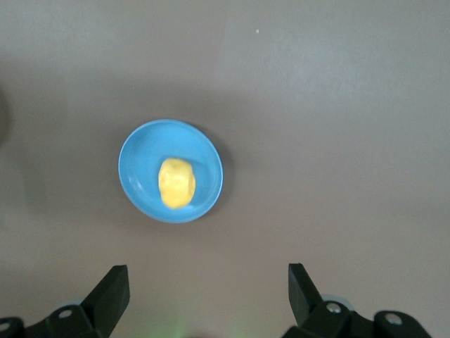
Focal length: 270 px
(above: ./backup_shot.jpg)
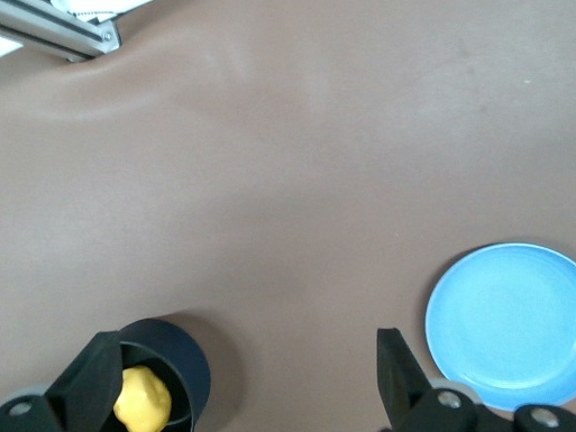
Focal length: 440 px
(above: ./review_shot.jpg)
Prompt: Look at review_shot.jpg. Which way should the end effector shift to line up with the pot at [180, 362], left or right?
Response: left

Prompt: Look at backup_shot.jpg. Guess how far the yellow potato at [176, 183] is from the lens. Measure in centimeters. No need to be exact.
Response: 47 centimeters

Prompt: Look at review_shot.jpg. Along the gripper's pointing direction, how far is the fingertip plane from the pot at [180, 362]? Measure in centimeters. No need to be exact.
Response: 34 centimeters

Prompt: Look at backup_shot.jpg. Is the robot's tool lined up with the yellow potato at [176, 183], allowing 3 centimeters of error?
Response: no

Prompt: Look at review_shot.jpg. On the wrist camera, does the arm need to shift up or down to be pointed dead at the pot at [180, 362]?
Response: down

